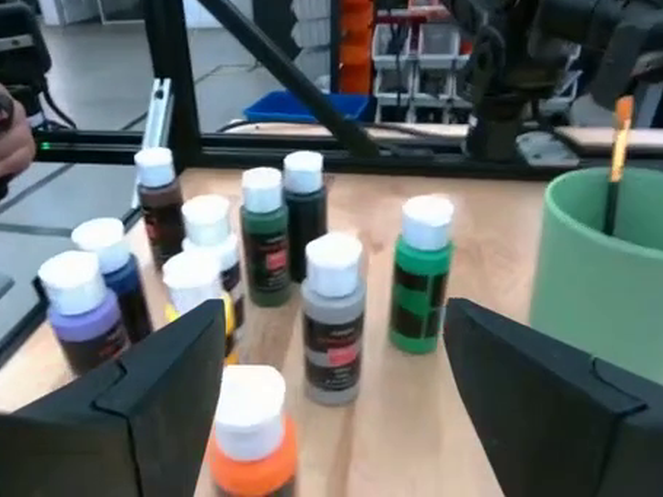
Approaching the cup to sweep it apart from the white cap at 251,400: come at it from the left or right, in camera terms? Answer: left
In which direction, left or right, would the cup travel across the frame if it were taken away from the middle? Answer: right
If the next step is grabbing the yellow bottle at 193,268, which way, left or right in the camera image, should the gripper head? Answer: left
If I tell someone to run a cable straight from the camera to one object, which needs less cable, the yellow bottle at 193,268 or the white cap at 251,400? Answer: the white cap
